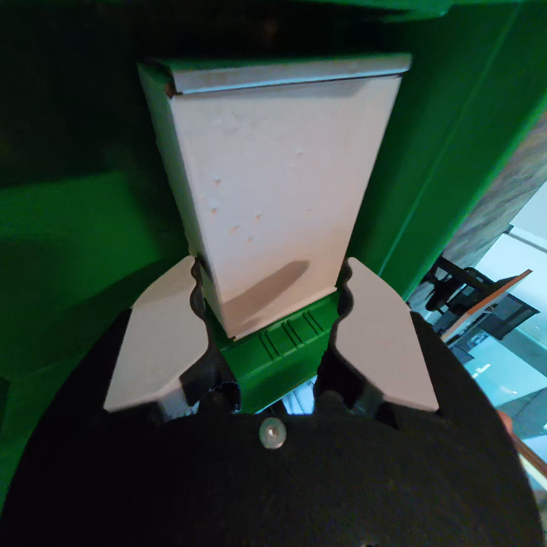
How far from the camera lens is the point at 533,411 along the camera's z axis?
3.881 metres

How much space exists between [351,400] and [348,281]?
50mm

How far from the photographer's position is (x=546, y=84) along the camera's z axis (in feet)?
0.283

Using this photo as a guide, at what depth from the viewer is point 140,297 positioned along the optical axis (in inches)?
3.66

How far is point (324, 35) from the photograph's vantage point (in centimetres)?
12.1

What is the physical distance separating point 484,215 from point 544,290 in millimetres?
2086

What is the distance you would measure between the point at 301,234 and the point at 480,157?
0.300 feet

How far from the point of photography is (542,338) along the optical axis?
12.796 ft

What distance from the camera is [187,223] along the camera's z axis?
0.127 metres

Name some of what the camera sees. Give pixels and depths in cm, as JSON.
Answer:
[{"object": "green bin", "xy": [445, 144], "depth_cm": 12.0}, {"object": "shut white mailer box", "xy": [274, 180], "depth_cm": 10.5}]

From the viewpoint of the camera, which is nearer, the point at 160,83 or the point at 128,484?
the point at 128,484

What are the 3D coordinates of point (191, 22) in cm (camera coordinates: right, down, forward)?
(-3.4, -10.5, 9.6)

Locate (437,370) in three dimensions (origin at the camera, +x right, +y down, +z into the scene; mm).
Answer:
(47, 28, 68)

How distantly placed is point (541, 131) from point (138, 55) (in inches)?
131.63

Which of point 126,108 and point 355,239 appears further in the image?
point 355,239

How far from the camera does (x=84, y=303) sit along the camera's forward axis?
0.153 metres

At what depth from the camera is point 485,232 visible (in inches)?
128.26

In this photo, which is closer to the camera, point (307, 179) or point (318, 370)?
point (318, 370)
